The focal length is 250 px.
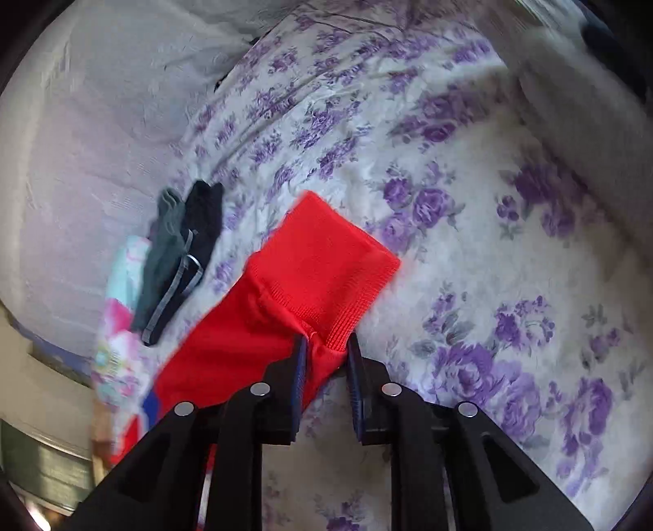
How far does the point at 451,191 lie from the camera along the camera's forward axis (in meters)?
0.099

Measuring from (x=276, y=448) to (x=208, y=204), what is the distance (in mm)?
325

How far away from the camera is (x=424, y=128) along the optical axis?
0.127m

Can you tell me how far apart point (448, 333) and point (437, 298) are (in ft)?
0.047

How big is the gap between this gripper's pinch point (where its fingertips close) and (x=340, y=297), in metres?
0.033

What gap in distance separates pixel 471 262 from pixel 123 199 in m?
0.771

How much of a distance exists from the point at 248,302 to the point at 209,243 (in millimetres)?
187

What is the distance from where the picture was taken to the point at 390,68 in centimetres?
18.6

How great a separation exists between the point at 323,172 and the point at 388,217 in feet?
0.279

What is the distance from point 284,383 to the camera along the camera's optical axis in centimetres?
7.9

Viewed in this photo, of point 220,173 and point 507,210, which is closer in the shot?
point 507,210

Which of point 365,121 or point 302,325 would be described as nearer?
point 302,325

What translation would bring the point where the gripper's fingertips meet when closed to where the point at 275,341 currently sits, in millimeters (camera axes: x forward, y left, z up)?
(1, 29, 3)

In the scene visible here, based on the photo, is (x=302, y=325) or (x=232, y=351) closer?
(x=302, y=325)

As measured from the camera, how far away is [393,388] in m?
0.074

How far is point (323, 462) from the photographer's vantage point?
91 mm

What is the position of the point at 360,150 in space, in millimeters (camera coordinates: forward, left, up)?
(160, -23, 90)

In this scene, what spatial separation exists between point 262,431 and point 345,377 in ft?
0.165

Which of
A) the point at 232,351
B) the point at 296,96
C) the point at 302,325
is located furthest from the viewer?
the point at 296,96

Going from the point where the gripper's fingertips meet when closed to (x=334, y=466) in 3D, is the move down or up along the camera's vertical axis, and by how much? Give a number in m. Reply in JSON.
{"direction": "down", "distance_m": 0.044}

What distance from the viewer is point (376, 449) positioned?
0.262 feet

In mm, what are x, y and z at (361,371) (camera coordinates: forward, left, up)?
(86, -12, -34)

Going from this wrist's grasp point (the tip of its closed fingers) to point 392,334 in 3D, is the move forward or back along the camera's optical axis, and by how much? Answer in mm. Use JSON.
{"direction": "back", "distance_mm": 33}

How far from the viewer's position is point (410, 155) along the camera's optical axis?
126mm

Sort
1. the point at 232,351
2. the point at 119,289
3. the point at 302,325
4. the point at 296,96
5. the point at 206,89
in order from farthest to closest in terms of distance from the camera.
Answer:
the point at 119,289 → the point at 206,89 → the point at 296,96 → the point at 232,351 → the point at 302,325

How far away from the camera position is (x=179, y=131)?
403 mm

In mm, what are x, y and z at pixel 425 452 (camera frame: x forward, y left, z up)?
(47, -24, -43)
